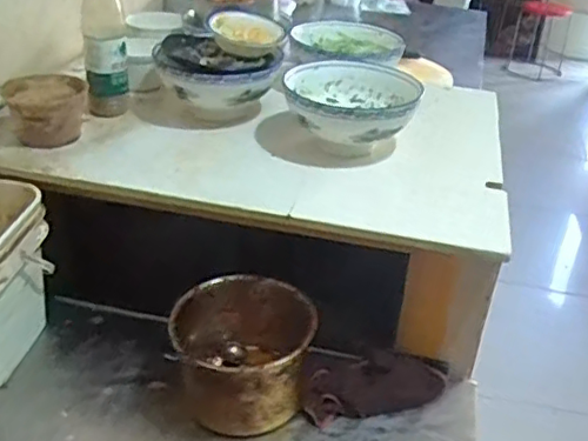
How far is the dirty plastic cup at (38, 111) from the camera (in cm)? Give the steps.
Edge pixels: (0, 93), (87, 93)
True span ~ 12.4 cm
Span in pixels = 87 - 0 = 87 px
Focal length ~ 680 px
Distance from the camera = focal length * true span / span in pixels = 680 * 12.4 / 87 = 96.9 cm
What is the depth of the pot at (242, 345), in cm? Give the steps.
Edge pixels: (242, 273), (242, 437)
True span ~ 20.6 cm
Span in pixels = 437 - 273 = 164 px
Distance from the camera = focal length * true span / span in pixels = 680 * 20.6 / 164 = 85.4 cm
